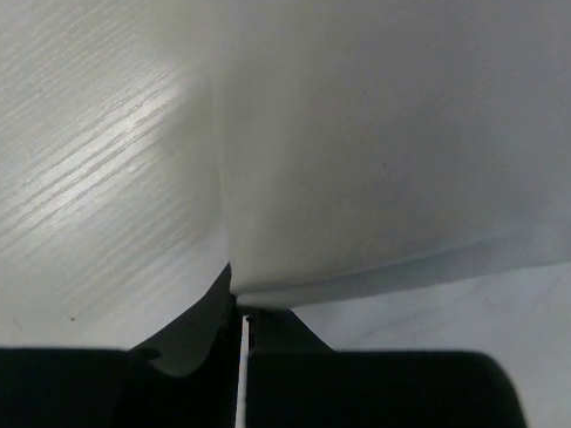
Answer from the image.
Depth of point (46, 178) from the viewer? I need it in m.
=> 0.168 m
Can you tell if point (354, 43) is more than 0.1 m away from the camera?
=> Yes
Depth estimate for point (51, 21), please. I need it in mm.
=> 153 mm
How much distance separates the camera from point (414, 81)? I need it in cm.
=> 18.5 cm
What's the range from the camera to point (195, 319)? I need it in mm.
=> 93 mm
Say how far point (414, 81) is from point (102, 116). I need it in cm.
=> 12.1 cm
